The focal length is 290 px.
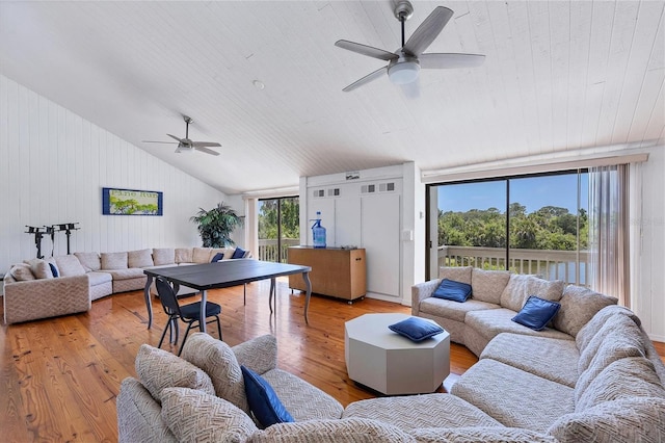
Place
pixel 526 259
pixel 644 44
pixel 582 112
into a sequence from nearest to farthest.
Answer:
pixel 644 44, pixel 582 112, pixel 526 259

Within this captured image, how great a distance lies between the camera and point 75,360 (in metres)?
2.78

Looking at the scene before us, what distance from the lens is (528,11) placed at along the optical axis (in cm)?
210

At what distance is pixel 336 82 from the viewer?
3.17 m

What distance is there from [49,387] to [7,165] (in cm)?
488

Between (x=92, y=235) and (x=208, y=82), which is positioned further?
(x=92, y=235)

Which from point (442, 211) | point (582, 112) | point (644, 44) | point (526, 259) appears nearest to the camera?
point (644, 44)

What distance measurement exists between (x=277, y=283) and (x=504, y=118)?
5.02 meters

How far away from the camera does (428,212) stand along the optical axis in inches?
195

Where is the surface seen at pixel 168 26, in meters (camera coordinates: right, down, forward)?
(-1.63, -1.95, 2.93)

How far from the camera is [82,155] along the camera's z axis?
583 cm

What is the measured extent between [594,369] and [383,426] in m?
1.35

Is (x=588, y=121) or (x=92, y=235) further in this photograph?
(x=92, y=235)

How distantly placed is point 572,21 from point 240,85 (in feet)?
10.5

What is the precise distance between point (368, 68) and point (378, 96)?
0.41 meters

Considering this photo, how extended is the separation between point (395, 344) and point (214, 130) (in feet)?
13.9

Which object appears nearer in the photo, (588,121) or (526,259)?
(588,121)

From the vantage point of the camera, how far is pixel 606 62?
232 centimetres

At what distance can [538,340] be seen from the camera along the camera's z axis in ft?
7.62

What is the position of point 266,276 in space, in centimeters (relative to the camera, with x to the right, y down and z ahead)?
(-72, 59, 319)

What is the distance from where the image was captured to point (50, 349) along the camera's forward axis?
302cm

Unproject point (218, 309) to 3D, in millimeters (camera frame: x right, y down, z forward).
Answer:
(-1162, 897, 2996)

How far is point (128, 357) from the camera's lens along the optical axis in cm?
287
